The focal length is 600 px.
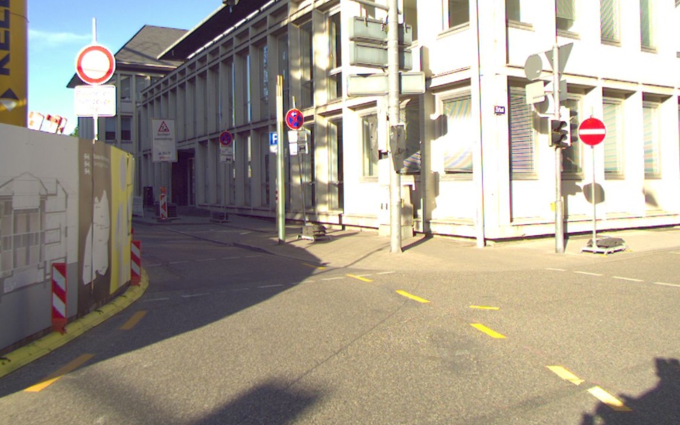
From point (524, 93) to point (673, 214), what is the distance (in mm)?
6878

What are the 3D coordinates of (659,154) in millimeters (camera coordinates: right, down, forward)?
(9548, -1767, 19667)

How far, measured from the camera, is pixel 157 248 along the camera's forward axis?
15.1 metres

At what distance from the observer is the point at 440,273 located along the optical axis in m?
10.8

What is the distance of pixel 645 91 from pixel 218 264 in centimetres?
1403

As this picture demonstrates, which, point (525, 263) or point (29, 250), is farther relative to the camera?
point (525, 263)

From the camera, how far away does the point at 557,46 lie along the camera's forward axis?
13.6 meters

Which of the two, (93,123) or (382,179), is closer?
(382,179)

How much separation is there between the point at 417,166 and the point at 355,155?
2985 millimetres

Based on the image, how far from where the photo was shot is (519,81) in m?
15.6

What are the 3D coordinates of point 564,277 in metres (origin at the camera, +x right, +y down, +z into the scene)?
(3.53, 0.98, 10.31)

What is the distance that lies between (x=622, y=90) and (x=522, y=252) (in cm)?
765

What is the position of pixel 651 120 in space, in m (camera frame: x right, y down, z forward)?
(9.15, -2.70, 19.24)

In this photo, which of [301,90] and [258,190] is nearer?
[301,90]

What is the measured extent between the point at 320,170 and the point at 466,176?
7.01 m

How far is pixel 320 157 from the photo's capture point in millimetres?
21544

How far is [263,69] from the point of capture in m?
26.4

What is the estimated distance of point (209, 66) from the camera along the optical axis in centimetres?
3123

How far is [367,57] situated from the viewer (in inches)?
532

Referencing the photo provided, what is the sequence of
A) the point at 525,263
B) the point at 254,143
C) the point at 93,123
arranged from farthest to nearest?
the point at 93,123 > the point at 254,143 > the point at 525,263

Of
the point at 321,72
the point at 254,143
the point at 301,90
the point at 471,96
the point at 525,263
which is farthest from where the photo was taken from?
the point at 254,143

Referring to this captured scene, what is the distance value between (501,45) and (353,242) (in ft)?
19.0

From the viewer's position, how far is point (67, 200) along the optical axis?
20.3 feet
